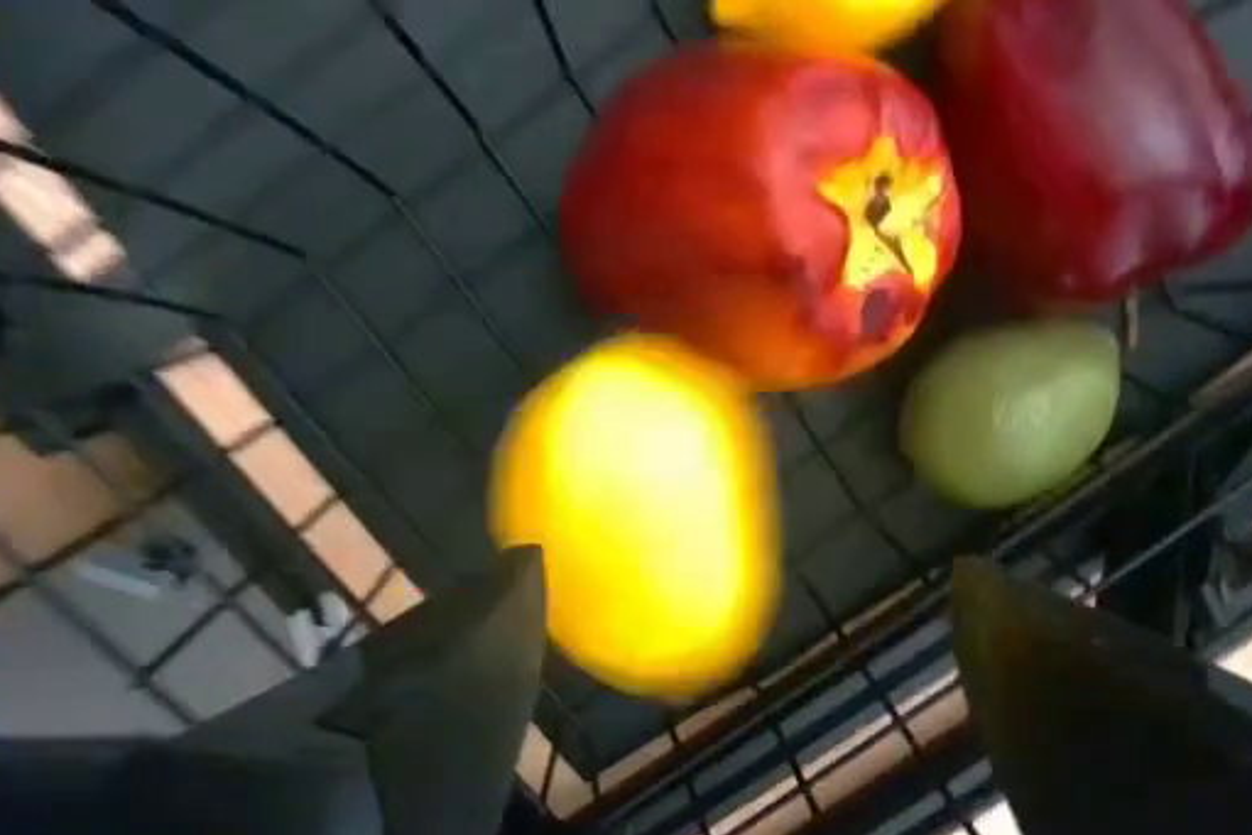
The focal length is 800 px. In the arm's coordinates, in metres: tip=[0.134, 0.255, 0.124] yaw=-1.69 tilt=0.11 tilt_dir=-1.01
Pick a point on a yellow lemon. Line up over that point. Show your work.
Yellow lemon: at (638, 512)
Going straight down, the gripper lands at: (721, 483)
Gap right in the image ≈ -0.015 m
Gap up in the image ≈ -0.003 m
Image right, in the arm's axes = (cos(yaw), sin(yaw)) = (cos(-1.69), sin(-1.69)) = (-0.119, -0.993)
Image up, in the arm's axes = (-sin(yaw), cos(yaw)) = (0.993, -0.119)
Move = gap right × image right + gap up × image up = -0.015 × (-0.119, -0.993) + (-0.003) × (0.993, -0.119) = (-0.001, 0.015) m
Target = tip + move = (0.134, 0.255) + (-0.001, 0.015) = (0.133, 0.270) m
Length of the move = √((-0.001)² + 0.015²) = 0.015 m
Lined up to begin with (within 0.02 m)? 0.015 < 0.02, so yes
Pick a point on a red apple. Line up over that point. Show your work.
Red apple: at (758, 209)
Going straight down, the gripper lands at: (721, 483)
Gap right in the image ≈ 0.006 m
Gap up in the image ≈ 0.049 m
Image right, in the arm's axes = (cos(yaw), sin(yaw)) = (cos(-1.69), sin(-1.69)) = (-0.119, -0.993)
Image up, in the arm's axes = (-sin(yaw), cos(yaw)) = (0.993, -0.119)
Move = gap right × image right + gap up × image up = 0.006 × (-0.119, -0.993) + 0.049 × (0.993, -0.119) = (0.048, -0.012) m
Target = tip + move = (0.134, 0.255) + (0.048, -0.012) = (0.182, 0.243) m
Length of the move = √(0.048² + (-0.012)²) = 0.049 m
Lined up to begin with (within 0.02 m)? 0.049 ≥ 0.02, so no
